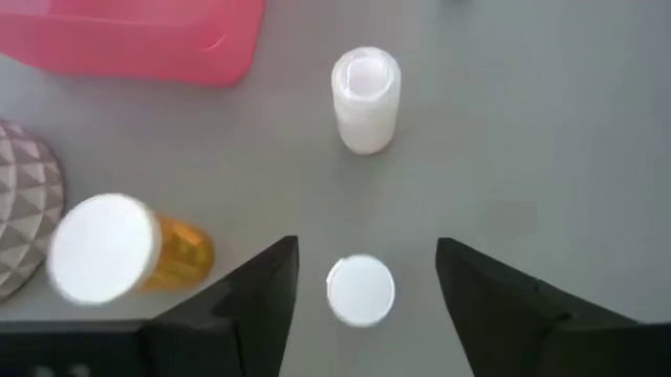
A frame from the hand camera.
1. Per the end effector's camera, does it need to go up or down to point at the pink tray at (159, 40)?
Up.
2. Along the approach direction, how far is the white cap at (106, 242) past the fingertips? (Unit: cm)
2.1 centimeters.
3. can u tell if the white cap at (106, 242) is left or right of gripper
Left.
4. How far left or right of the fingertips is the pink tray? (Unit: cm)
Left 10.2 centimeters.
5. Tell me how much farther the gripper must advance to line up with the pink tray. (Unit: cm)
9.2 centimeters.
